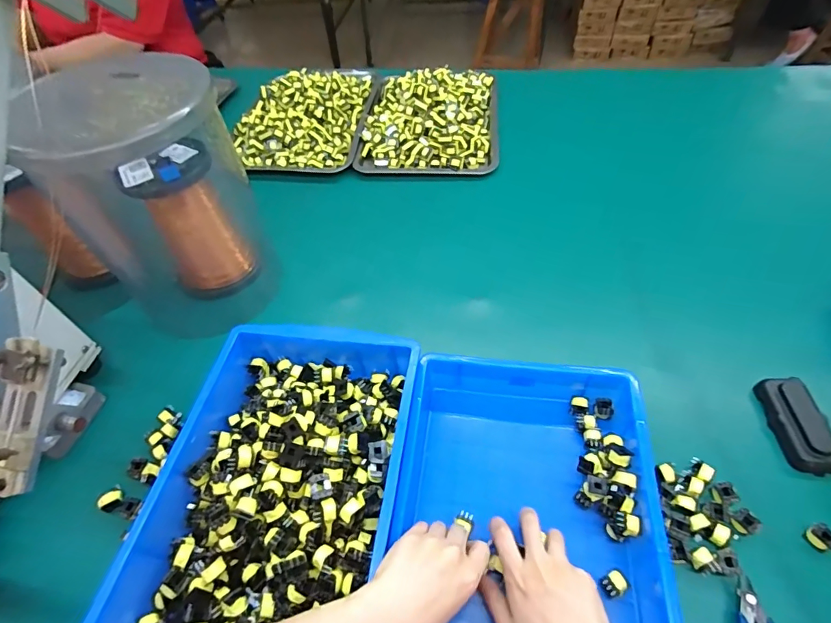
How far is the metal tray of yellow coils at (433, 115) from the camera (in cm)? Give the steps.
Edges: (356, 143), (498, 143)
True span ≈ 29.2 cm
Apparent span = 498 − 356 = 142 px
Focal length ≈ 440 px
Depth = focal length × true span ÷ apparent span = 440 × 29.2 ÷ 142 = 90.5 cm
